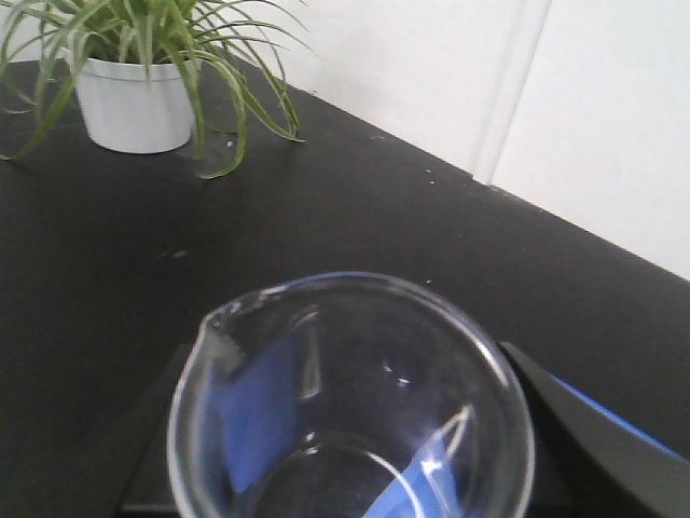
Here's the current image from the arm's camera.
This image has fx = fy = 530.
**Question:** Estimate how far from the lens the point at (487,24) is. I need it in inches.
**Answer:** 30.6 inches.

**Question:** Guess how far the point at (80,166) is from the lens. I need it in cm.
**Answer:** 70.6 centimeters.

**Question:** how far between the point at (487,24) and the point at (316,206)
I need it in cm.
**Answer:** 36.7 centimeters.

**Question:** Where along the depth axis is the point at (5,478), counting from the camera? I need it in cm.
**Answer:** 35.2 centimeters.

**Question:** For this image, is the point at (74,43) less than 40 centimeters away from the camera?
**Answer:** No.

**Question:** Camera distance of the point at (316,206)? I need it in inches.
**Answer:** 28.0 inches.

